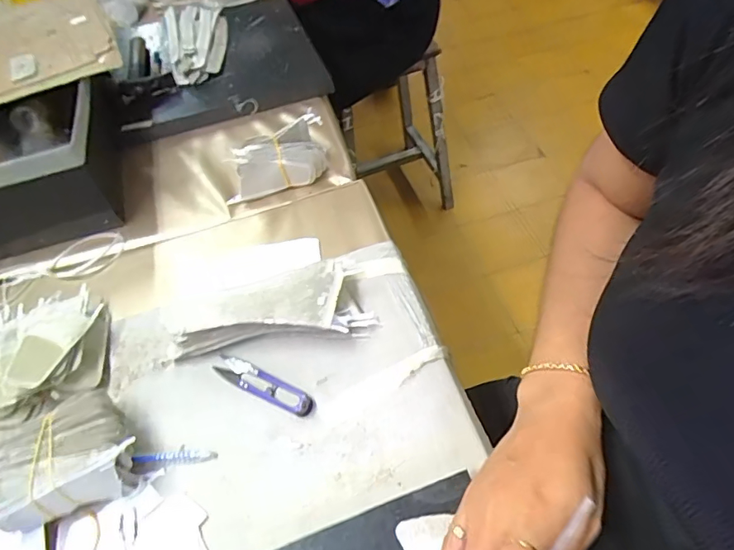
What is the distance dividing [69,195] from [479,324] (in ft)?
3.419

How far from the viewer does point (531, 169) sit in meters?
1.625

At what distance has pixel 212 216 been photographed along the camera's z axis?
1.892 feet

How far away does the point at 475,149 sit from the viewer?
170.3cm

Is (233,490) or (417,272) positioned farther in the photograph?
(417,272)

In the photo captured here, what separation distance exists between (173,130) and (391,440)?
513mm

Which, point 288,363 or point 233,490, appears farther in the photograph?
point 288,363

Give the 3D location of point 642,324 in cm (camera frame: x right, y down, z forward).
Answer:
(11.8, 2.1, 21.2)

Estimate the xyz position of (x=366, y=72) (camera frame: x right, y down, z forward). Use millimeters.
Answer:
(-1, -432, 1054)

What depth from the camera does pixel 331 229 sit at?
0.565 m

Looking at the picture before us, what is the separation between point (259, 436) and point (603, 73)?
211.1 centimetres

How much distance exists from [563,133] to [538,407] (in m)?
1.691

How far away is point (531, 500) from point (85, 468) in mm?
295

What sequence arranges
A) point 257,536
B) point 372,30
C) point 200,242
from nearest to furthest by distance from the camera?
1. point 257,536
2. point 200,242
3. point 372,30

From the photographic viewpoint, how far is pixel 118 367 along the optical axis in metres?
0.454

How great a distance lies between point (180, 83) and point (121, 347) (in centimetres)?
41.7

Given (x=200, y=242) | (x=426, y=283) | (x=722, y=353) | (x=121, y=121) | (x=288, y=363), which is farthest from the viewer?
(x=426, y=283)

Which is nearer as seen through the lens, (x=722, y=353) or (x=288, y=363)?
(x=722, y=353)

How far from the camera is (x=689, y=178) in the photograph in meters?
0.192

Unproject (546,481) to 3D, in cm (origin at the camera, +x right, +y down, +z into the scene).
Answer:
(9.9, 11.4, 27.2)

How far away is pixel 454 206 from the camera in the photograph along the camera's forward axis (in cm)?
149.5

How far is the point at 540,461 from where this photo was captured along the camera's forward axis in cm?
28.4

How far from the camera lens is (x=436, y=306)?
134.5 cm
